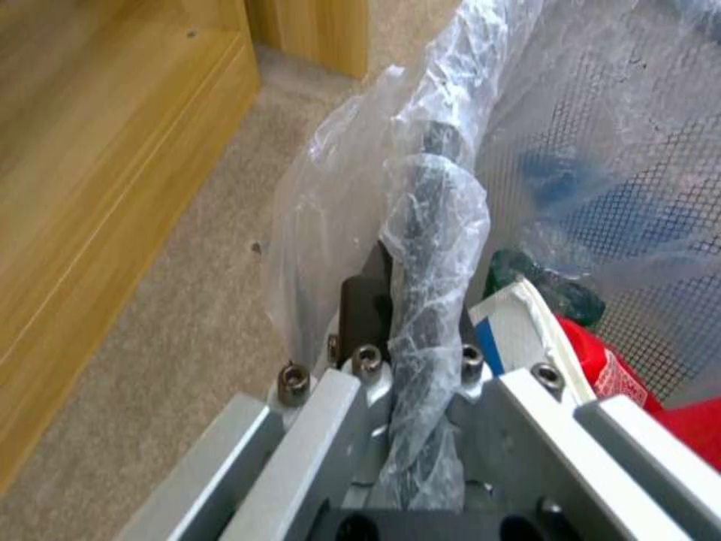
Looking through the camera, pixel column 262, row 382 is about 41.1 cm away.
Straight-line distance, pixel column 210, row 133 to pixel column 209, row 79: 5.4 cm.
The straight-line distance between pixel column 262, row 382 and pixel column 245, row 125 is 31.4 cm.
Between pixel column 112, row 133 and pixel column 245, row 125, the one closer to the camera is pixel column 112, row 133.
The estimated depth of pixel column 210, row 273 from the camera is 46.5 cm.
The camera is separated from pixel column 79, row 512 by 35.9 cm.
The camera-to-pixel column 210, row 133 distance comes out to 51.6 cm.
